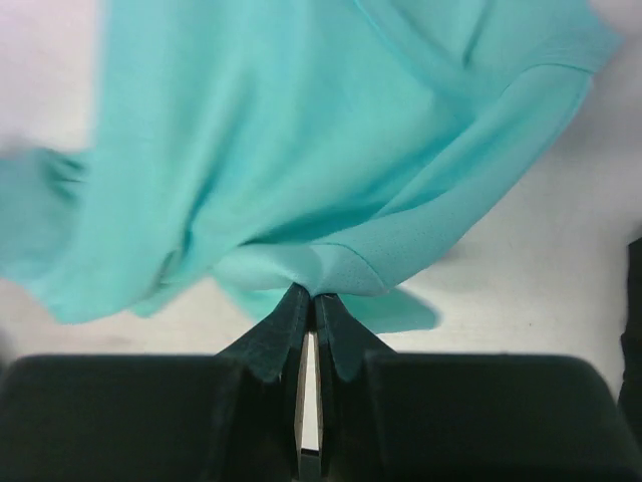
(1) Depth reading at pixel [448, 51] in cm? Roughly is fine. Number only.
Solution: 19
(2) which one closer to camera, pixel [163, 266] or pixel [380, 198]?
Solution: pixel [380, 198]
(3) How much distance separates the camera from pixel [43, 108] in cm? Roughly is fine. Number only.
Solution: 31
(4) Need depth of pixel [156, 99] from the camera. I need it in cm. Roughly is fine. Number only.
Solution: 26
